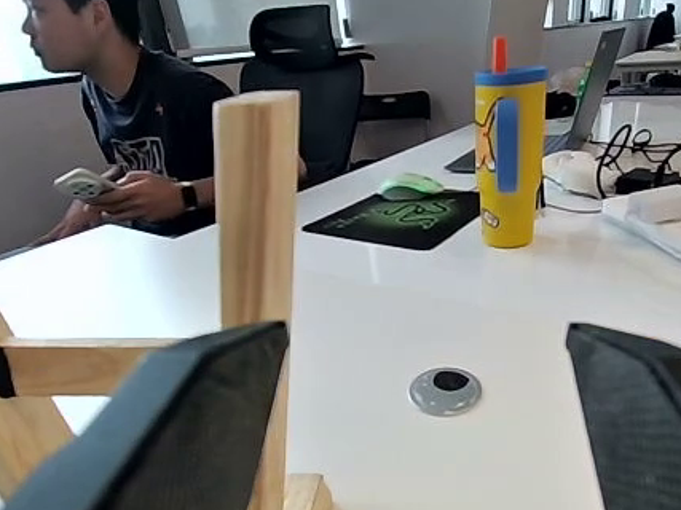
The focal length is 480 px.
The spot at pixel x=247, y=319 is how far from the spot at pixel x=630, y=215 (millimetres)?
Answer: Approximately 585mm.
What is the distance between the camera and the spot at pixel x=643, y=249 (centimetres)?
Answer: The spot at pixel x=643, y=249 sits about 55.7cm away.
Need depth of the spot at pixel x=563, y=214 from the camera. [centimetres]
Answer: Roughly 70.9cm.
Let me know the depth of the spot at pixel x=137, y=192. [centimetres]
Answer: Around 100.6cm.
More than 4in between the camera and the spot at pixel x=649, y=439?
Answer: Nope
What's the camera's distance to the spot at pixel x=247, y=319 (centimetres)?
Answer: Depth: 14.9cm.
